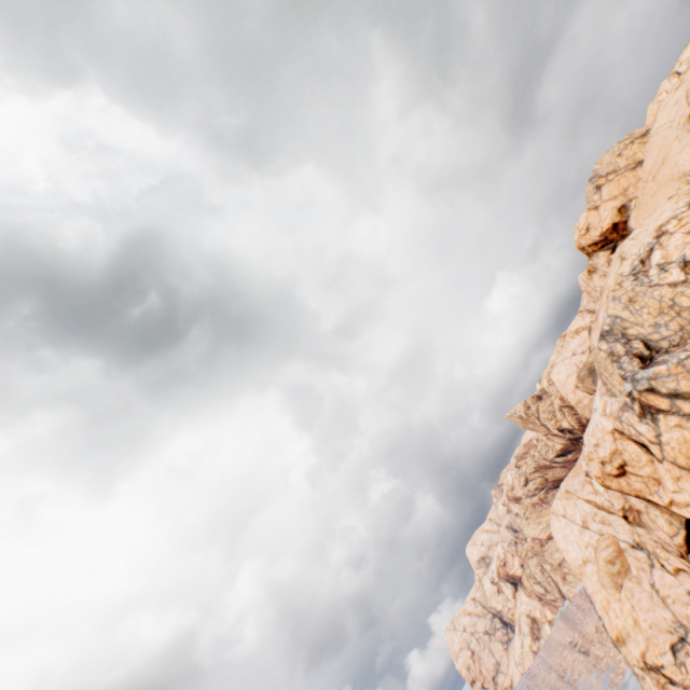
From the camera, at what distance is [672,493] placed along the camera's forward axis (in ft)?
73.6

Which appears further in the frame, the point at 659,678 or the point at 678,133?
the point at 659,678

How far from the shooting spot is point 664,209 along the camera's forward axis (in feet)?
76.3

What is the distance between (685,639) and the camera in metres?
33.7

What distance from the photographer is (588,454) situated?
27562 mm

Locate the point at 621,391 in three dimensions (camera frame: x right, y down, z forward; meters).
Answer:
(19.30, 3.27, 24.08)

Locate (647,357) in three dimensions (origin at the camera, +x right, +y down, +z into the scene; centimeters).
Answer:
(1944, 80, 2217)

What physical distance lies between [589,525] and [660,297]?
34225mm

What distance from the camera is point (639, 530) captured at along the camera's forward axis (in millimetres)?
29375

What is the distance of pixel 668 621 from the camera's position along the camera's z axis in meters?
34.8

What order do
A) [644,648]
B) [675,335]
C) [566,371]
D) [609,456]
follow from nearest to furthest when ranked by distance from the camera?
1. [675,335]
2. [609,456]
3. [644,648]
4. [566,371]

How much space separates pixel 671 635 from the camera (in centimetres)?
3488

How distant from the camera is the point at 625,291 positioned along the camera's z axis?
2280 centimetres

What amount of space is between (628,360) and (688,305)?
190 inches

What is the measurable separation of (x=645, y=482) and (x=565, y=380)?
86.7 feet

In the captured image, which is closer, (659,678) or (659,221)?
(659,221)

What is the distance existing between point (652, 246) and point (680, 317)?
16.5ft

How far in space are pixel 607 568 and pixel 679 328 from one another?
110 ft

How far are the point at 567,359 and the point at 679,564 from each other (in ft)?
93.7

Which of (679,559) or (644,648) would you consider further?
(644,648)

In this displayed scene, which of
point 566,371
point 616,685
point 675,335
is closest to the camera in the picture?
point 675,335

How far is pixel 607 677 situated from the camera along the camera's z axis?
6025cm

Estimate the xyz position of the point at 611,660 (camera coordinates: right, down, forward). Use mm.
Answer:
(48412, 57215, 62594)
